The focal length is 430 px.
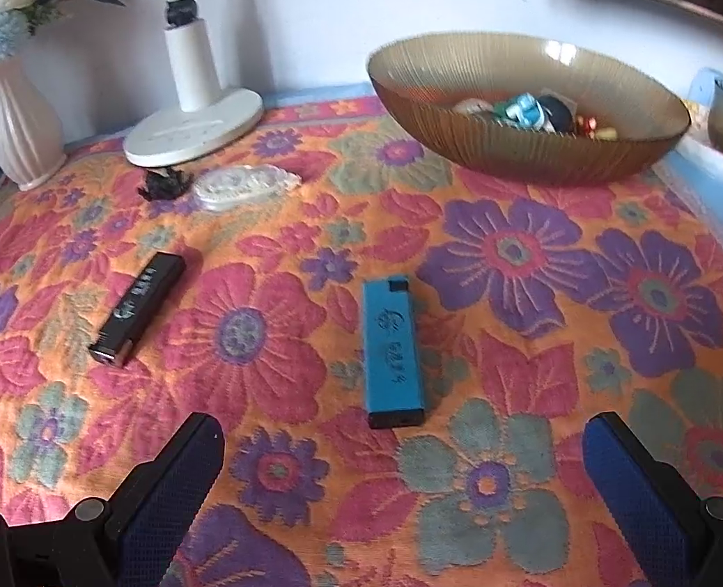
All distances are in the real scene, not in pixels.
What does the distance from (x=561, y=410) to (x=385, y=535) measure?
0.306ft

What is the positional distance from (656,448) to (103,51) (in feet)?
2.213

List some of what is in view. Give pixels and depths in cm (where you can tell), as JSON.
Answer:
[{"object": "black lighter", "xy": [138, 306], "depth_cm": 22.4}, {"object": "clear correction-tape dispenser", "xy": [246, 184]}, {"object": "black hair clip", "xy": [166, 184], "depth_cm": 31.6}, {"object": "blue lighter", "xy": [392, 355], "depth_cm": 18.8}, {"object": "amber glass bowl", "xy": [423, 117]}]

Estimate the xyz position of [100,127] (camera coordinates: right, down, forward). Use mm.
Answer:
(-383, -236, 506)

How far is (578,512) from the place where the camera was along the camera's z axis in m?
0.137

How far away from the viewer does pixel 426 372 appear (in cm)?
19.4

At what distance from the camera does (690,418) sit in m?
0.154

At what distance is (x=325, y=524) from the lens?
5.80 inches

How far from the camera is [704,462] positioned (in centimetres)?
13.7

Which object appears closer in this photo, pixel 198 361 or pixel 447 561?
pixel 447 561

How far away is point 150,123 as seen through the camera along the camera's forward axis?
1.376 ft

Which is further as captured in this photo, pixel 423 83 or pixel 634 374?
pixel 423 83

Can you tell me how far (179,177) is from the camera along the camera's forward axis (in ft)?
1.023

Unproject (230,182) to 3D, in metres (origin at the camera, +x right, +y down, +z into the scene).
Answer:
(-0.100, -0.083, 0.307)

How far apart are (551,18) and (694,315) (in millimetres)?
441

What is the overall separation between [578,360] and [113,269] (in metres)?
0.298

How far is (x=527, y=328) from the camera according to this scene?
20.5 centimetres

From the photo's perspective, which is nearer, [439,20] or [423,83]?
[423,83]
